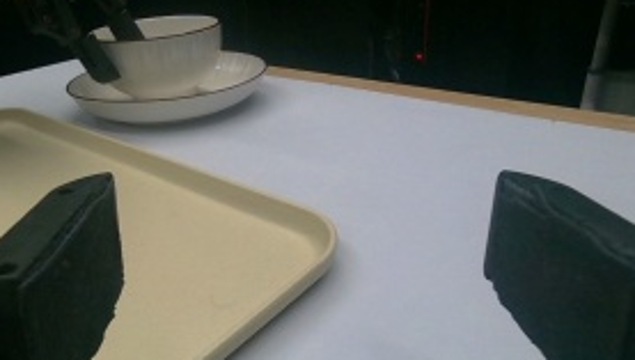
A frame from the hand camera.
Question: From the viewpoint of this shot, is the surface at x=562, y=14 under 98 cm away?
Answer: No.

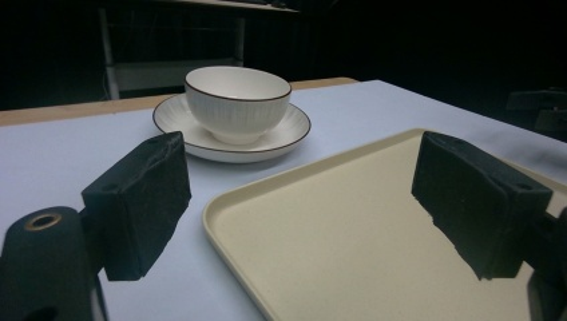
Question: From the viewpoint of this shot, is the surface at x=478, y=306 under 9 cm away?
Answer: No.

